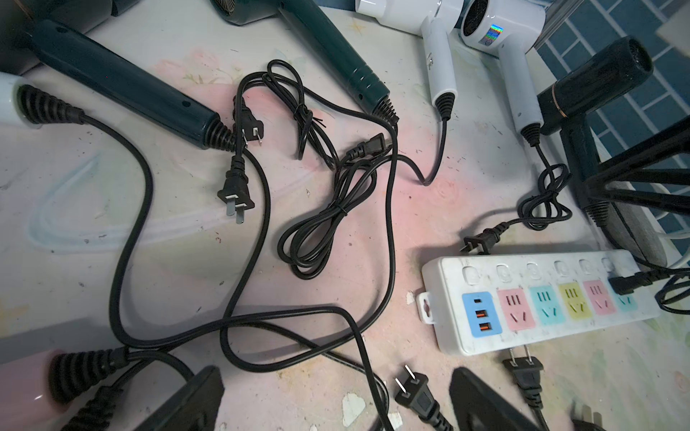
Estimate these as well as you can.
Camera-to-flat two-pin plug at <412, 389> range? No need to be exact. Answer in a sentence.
It's roughly 19 cm from the lens.
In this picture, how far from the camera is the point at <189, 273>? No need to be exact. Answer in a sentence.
Its depth is about 18 cm.
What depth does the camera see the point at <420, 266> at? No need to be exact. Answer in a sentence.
The camera is 24 cm from the point at <420, 266>.
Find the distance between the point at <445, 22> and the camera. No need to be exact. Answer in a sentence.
It's about 34 cm away.
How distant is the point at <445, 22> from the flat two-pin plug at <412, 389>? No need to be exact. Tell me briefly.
43 cm or so.
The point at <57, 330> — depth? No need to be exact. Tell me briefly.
Somewhere near 15 cm.
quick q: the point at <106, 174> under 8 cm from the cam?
Nope
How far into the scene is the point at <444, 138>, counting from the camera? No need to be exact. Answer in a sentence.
It's 30 cm away.
